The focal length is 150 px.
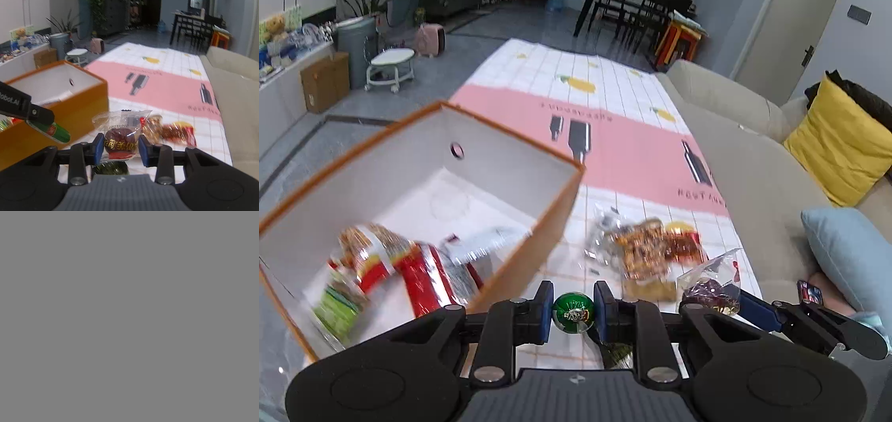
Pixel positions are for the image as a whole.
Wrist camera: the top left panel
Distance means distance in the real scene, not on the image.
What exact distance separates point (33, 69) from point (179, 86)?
1672 millimetres

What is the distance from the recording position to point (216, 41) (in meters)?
2.177

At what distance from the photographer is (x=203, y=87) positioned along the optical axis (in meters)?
0.565

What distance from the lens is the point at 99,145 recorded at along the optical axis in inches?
4.17

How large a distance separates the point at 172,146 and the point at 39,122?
0.921 feet

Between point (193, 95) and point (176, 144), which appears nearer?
point (176, 144)

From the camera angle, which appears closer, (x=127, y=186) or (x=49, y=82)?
(x=127, y=186)

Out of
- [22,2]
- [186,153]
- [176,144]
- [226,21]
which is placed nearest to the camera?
[186,153]

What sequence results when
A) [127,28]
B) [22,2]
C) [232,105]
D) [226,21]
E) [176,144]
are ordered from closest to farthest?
[176,144], [232,105], [22,2], [226,21], [127,28]

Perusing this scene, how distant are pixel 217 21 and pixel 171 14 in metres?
2.250

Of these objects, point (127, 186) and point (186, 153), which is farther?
point (186, 153)

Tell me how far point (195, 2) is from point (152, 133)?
17.969 ft

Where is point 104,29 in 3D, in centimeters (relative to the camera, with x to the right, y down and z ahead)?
(-53.4, -162.0, 288.6)

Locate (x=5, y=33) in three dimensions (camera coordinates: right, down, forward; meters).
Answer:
(-1.425, -0.829, 1.125)

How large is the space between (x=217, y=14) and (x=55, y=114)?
4.477 meters

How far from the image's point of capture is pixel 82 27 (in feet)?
8.486

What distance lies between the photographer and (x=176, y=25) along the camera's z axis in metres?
2.916

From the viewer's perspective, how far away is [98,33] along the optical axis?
2.970 m

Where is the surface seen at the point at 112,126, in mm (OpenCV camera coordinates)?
(-16, 21, 144)

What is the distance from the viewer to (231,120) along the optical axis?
1.338 ft

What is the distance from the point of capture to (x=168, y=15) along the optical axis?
422.2 cm

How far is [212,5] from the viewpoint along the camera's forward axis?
329.5 cm

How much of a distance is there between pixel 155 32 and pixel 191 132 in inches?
182.98
